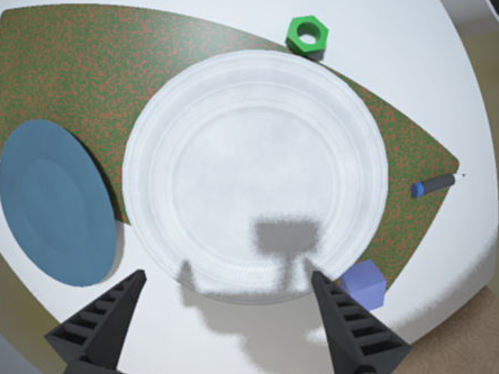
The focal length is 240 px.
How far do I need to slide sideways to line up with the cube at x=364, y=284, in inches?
Right by 5.4 inches.
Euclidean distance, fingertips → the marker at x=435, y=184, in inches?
9.2 inches.
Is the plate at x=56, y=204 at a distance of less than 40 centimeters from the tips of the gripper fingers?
Yes.
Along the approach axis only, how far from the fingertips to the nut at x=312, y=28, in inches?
3.5 inches.
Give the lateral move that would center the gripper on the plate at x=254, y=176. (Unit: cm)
Right by 2.0 centimeters.
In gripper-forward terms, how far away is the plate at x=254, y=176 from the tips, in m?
0.089 meters.
